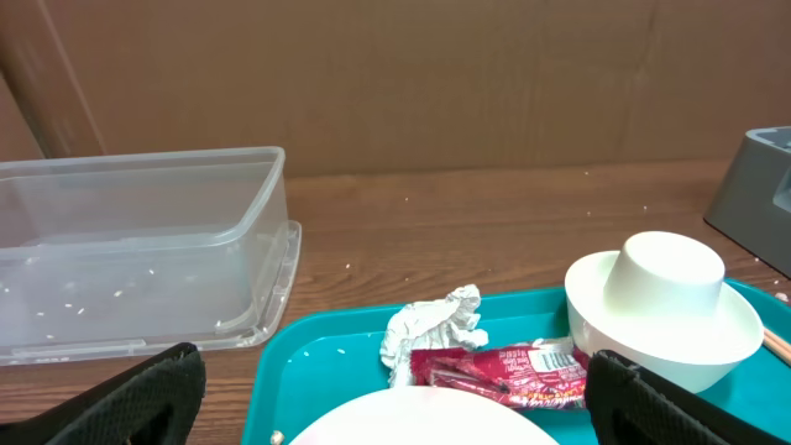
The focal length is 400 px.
(1) With 300 mm more along my pointing direction, would I still be short of the red wrapper?
Solution: No
(2) How far do I need to slide sideways to line up with the red wrapper? Tell me briefly.
Solution: Should be 91 mm to the right.
(3) Determine the vertical component, in the gripper camera image, of the red wrapper's offset from the gripper's pointing line. Tell me briefly.
Solution: Target offset 142 mm down.
